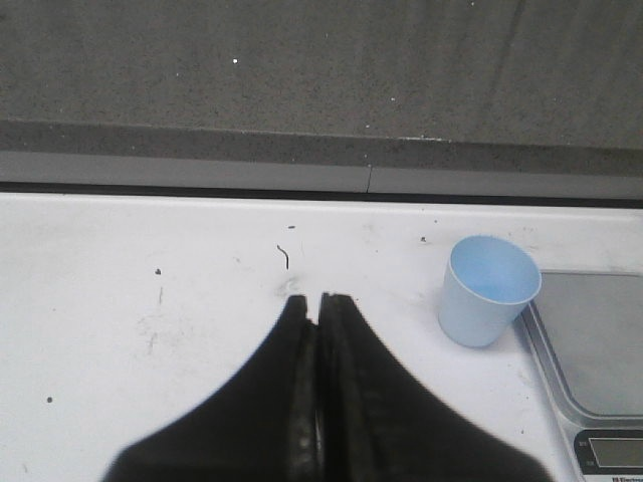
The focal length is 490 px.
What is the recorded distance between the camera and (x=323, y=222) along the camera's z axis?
554mm

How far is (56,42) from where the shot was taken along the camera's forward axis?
0.61 metres

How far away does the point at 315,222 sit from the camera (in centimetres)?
55.3

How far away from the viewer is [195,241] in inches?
20.44

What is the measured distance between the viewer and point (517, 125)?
0.55 meters

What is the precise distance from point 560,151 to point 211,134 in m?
0.37

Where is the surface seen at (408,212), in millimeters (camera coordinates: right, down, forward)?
(101, -7, 577)

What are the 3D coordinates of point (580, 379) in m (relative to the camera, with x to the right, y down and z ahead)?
(0.205, 0.128, 0.395)

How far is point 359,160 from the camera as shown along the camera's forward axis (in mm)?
535

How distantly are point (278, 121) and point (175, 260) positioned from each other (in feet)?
0.59

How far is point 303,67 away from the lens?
61.5 cm

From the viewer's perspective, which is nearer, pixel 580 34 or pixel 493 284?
pixel 493 284

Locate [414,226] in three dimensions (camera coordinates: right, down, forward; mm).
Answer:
(105, 9, 561)

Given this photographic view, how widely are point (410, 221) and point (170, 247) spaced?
0.27 metres

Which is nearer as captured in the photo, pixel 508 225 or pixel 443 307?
pixel 443 307

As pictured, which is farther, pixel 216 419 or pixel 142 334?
pixel 142 334

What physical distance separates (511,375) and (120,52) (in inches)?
22.06

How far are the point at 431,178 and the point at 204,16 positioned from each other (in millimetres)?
402

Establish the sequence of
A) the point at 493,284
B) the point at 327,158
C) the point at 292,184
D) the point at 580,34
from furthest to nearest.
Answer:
the point at 580,34 → the point at 292,184 → the point at 327,158 → the point at 493,284

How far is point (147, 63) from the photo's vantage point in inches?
23.28

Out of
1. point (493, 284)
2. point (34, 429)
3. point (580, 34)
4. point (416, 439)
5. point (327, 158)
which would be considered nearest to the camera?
point (416, 439)

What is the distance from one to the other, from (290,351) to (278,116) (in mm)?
458

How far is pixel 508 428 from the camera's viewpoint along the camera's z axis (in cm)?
39.9
